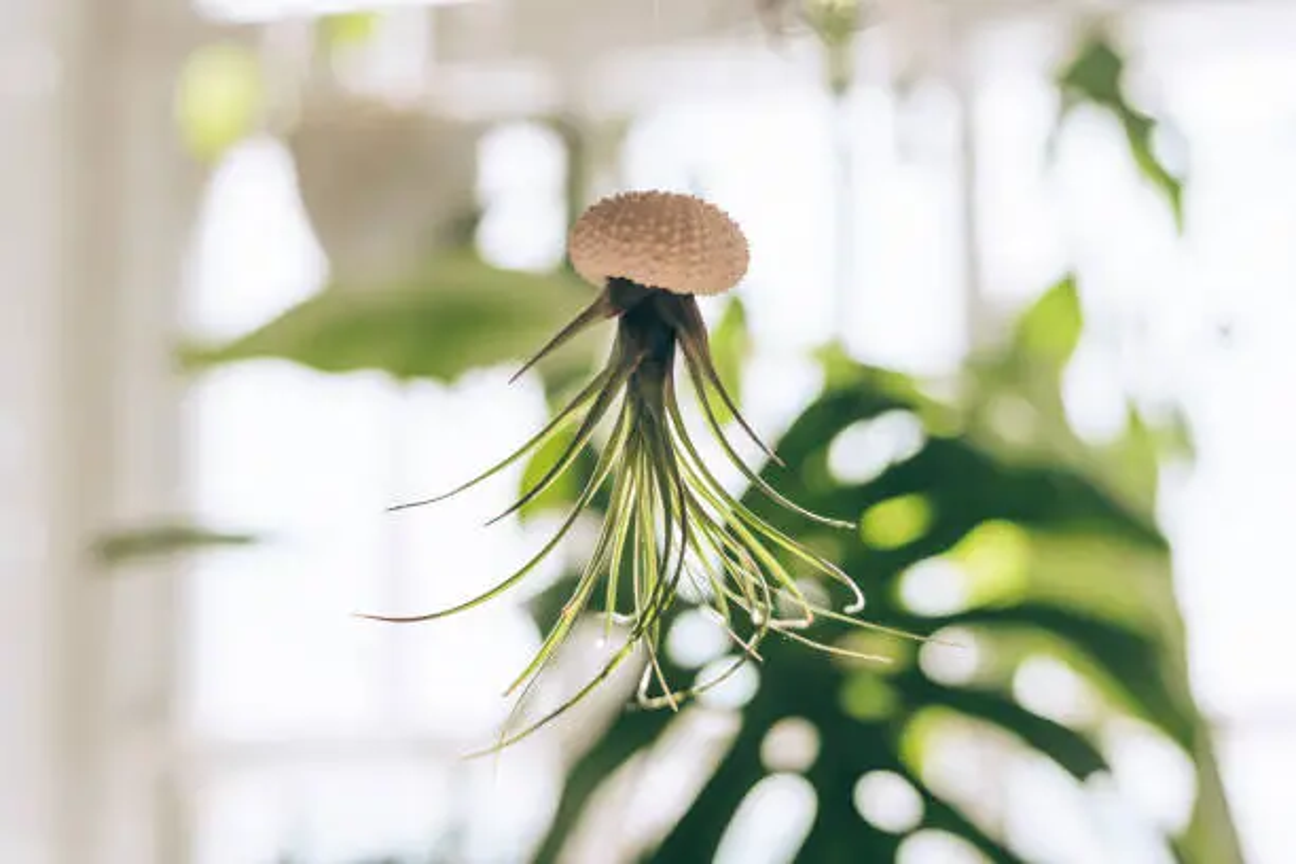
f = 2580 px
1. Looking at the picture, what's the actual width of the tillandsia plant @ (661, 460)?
14.3 cm
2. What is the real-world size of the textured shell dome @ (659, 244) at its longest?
4.6 cm
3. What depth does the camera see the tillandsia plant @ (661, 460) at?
72.7 cm
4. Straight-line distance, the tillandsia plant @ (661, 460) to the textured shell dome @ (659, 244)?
8.1 cm
